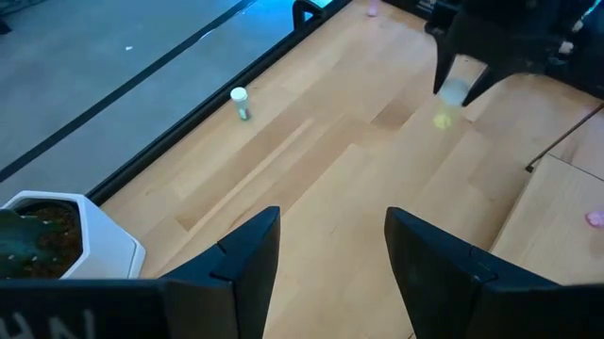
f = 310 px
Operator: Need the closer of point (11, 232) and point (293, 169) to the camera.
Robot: Point (11, 232)
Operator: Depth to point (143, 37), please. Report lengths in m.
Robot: 2.06 meters
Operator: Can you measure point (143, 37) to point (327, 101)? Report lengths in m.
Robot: 2.03 meters
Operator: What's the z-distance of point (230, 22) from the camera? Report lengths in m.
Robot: 2.10 meters
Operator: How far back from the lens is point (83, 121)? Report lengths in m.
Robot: 1.73 meters
